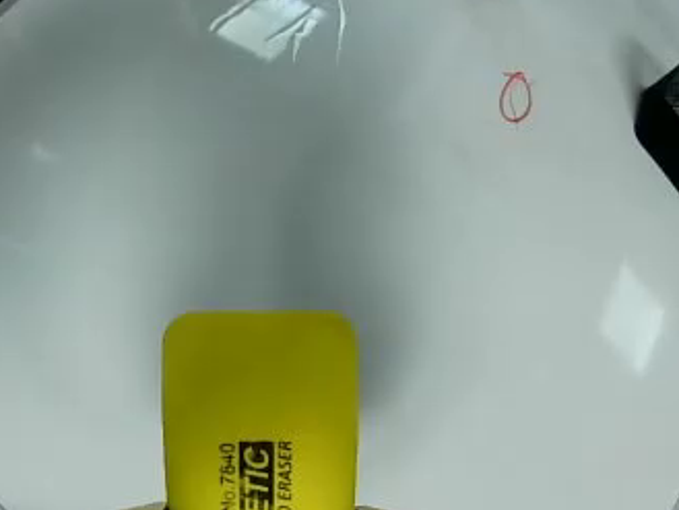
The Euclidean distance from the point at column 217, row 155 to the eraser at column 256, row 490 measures 15.0 cm.
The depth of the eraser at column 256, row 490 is 8.4 cm.
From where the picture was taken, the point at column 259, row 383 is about 9.1 cm away.
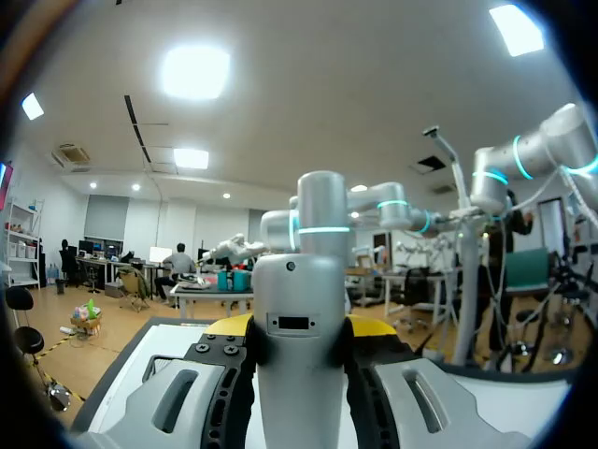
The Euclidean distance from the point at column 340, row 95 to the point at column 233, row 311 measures 383.2 cm.
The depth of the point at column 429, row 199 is 444.6 cm.
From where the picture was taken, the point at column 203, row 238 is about 438.6 cm away.
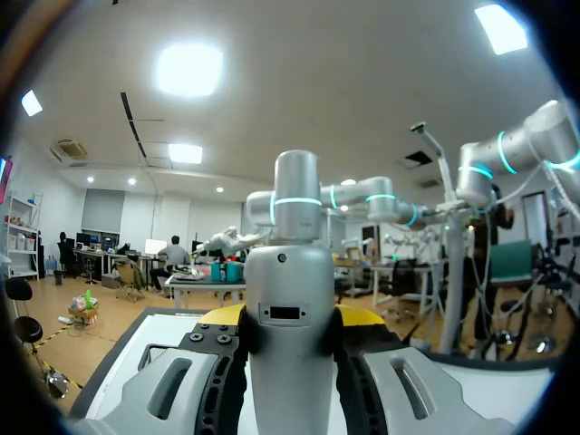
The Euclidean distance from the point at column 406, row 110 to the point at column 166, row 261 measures 490.8 cm.
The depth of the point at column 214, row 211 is 472.2 cm.
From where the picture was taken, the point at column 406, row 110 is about 171.0 cm away.
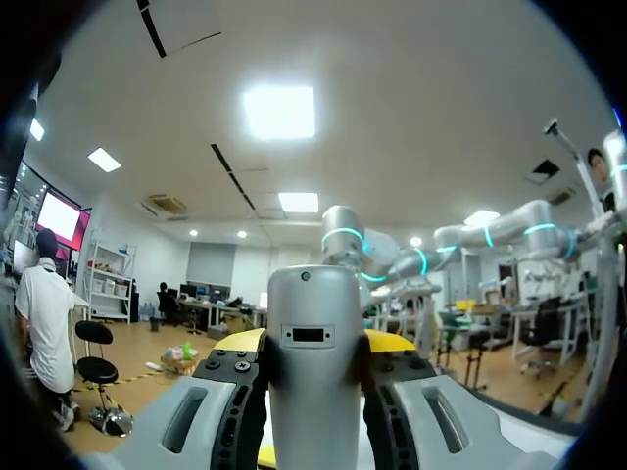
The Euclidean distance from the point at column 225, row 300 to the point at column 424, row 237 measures 498.5 cm.
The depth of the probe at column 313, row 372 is 7.8 cm.
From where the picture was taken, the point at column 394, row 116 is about 158.1 cm away.
